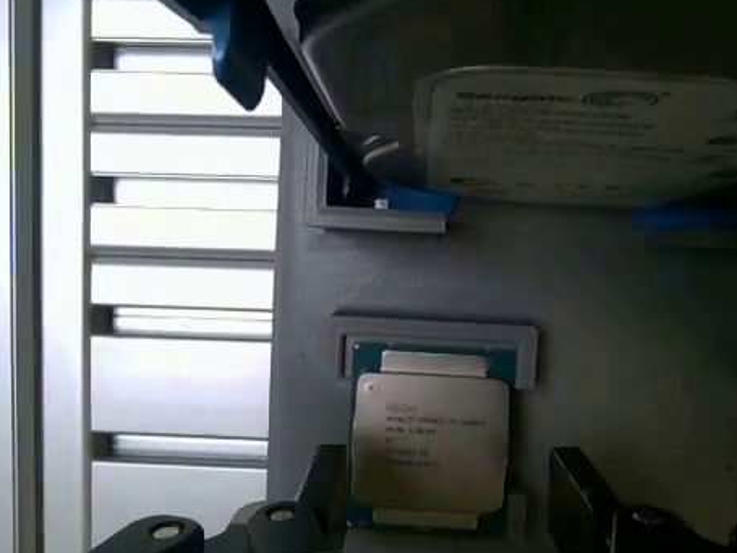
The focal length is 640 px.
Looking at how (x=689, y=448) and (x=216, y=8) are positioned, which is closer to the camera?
(x=216, y=8)

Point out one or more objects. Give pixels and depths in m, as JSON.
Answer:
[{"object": "hard drive", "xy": [642, 137], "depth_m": 0.084}, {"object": "grey holder", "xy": [527, 354], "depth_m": 0.172}, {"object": "cpu", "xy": [430, 438], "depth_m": 0.172}]

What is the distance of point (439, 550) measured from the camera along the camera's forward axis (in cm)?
18.7

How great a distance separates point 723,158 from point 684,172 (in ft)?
0.049

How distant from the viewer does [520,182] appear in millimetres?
133

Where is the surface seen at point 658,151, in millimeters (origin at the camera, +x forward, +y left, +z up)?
(93, -43, 19)

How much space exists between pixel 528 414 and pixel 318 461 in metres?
0.074

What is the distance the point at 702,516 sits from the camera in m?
0.181

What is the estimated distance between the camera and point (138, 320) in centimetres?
20.1

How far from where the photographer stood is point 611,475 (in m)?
0.183

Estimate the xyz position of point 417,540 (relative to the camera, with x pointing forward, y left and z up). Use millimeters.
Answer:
(186, -14, -78)

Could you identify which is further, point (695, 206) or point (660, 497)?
point (660, 497)

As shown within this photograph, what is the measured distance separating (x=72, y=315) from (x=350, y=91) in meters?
0.159

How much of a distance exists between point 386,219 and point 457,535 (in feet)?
0.308

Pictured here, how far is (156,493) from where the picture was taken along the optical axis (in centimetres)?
20.1

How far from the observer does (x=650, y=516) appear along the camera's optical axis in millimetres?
102

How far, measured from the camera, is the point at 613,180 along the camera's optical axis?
4.87 inches

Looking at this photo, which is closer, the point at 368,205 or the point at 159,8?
the point at 368,205
